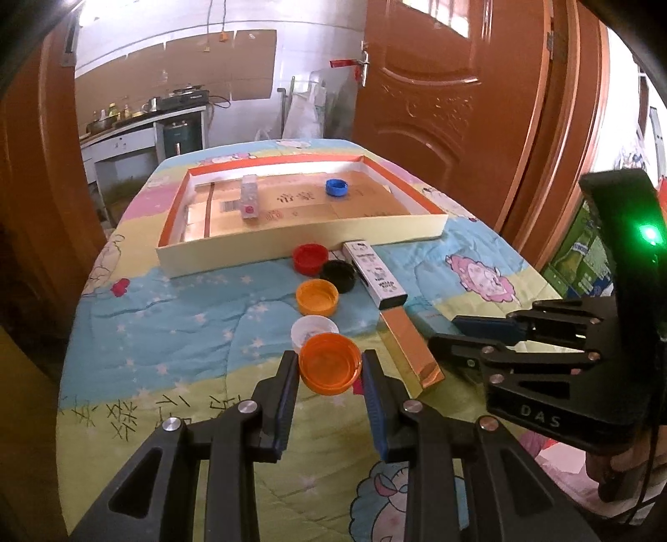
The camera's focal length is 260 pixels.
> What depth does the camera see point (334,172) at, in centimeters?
40.4
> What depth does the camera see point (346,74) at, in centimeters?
139.7
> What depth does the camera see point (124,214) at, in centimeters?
27.3
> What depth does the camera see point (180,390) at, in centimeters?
12.7
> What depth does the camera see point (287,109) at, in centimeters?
166.3
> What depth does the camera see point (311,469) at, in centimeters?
10.9
